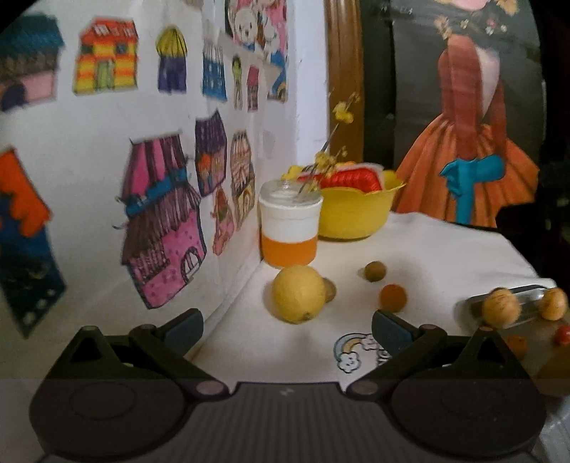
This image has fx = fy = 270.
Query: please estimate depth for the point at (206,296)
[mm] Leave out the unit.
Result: 216
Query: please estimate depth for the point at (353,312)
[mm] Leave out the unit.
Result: 281
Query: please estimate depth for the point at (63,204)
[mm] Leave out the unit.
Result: 90
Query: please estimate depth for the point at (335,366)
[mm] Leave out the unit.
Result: 214
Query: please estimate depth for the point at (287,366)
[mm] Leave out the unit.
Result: 216
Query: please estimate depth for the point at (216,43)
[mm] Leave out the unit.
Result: 181
